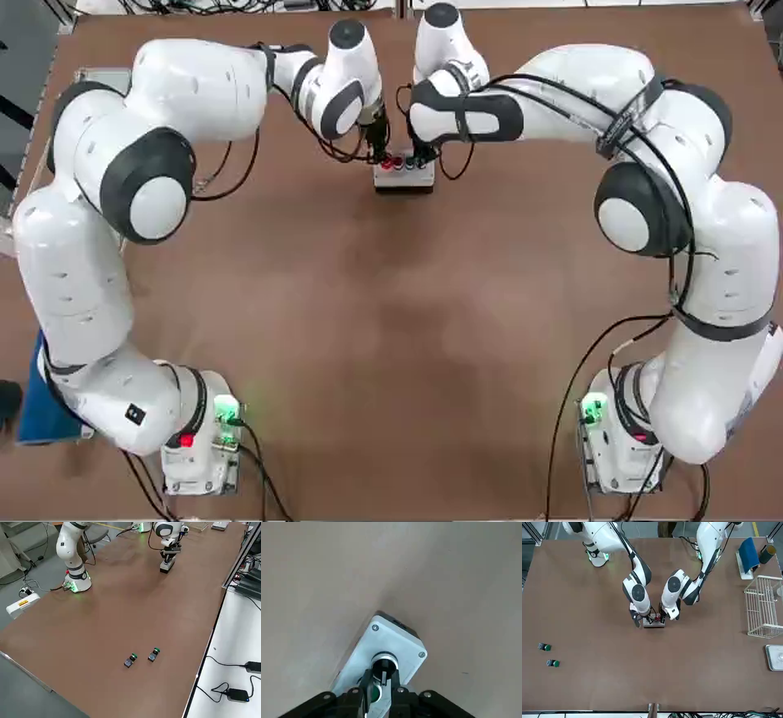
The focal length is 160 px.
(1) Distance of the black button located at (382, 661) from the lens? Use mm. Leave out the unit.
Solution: 157
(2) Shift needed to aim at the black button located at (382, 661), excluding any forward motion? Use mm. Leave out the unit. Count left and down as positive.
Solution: (1, -14)
